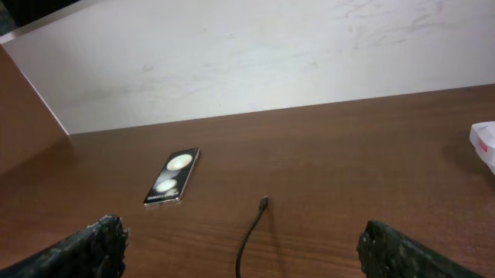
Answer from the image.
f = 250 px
In this picture, the phone at pixel (168, 186) is left of the gripper or right?

left

tcp to the phone at pixel (168, 186) along the approach axis, how far
Report lengths in cm. Just the number.

31.4

